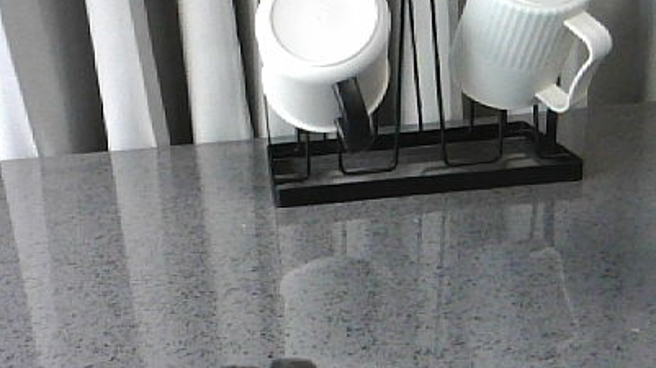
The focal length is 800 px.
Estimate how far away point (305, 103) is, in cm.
55.0
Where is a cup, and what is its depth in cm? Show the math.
Position in the image: (522, 20)
Edge pixels: (465, 3), (608, 49)
Size in the image = sqrt((608 - 465)**2 + (49 - 3)**2) = 150 px
Actual size ~ 10.0 cm
Depth = focal length * actual size / size in the image = 800 * 10.0 / 150 = 53.3 cm
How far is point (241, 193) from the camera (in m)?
0.626
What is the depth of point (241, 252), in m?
0.516
